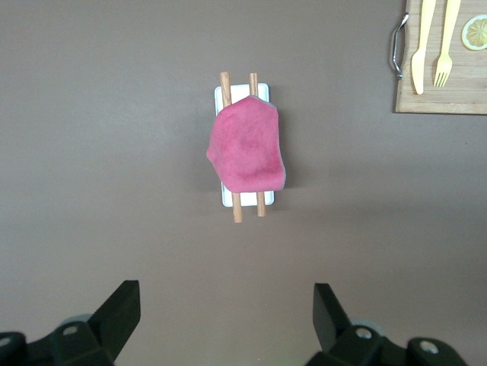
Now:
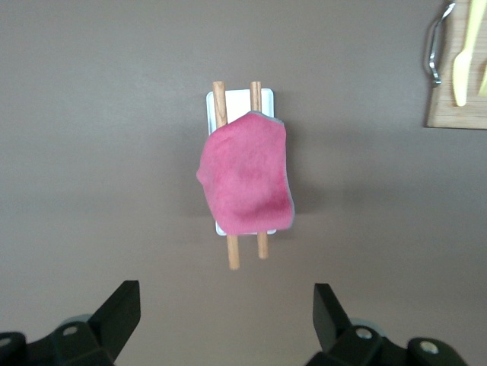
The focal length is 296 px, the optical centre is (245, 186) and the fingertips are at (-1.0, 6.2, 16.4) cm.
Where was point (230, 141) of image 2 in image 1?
[233, 117]
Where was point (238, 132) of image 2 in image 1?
[240, 110]
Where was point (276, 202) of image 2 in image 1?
[271, 168]
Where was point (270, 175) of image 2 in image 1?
[266, 147]
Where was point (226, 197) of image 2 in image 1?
[231, 161]
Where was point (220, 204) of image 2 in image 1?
[226, 167]
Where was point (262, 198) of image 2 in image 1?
[260, 164]
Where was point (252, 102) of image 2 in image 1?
[250, 90]
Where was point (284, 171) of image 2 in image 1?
[277, 145]
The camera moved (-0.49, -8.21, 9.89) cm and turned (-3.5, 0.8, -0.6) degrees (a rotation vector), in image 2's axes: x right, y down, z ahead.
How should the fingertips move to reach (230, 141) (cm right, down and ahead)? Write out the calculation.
In image 1: (233, 117)
Lens distortion: small
Corrected for the turn = (233, 117) rotated by (3.5, -0.8, 0.6) degrees = (229, 97)
Disparity in y = 97 - 141 = -44 px
Pixels from centre = 97 - 186 = -89 px
Depth = (focal length * move down - pixels from centre * move ahead) / disparity = (296 * (-8.21) - (-89) * 9.89) / (-44) = (-2430.16 - (-880.21)) / (-44) = -1549.95 / (-44) = 35.2 cm
Right of the camera = (x - centre x) * depth / focal length = (230 - 245) * 35.2 / 296 = -1.8 cm
Down from the camera = (y - centre y) * depth / focal length = (141 - 186) * 35.2 / 296 = -5.4 cm
From the fingertips = (right, down, depth) - fingertips = (-1.8, -5.4, 35.2) - (-1.0, 6.2, 16.4) = (-0.8, -11.6, 18.8) cm
Between the fingers? no
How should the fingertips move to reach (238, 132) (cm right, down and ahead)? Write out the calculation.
In image 1: (240, 110)
Lens distortion: small
Corrected for the turn = (240, 110) rotated by (3.5, -0.8, 0.6) degrees = (237, 90)
Disparity in y = 90 - 132 = -42 px
Pixels from centre = 90 - 186 = -96 px
Depth = (focal length * move down - pixels from centre * move ahead) / disparity = (296 * (-8.21) - (-96) * 9.89) / (-42) = (-2430.16 - (-949.44)) / (-42) = -1480.72 / (-42) = 35.3 cm
Right of the camera = (x - centre x) * depth / focal length = (238 - 245) * 35.3 / 296 = -0.8 cm
Down from the camera = (y - centre y) * depth / focal length = (132 - 186) * 35.3 / 296 = -6.4 cm
From the fingertips = (right, down, depth) - fingertips = (-0.8, -6.4, 35.3) - (-1.0, 6.2, 16.4) = (0.2, -12.6, 18.9) cm
Between the fingers? no
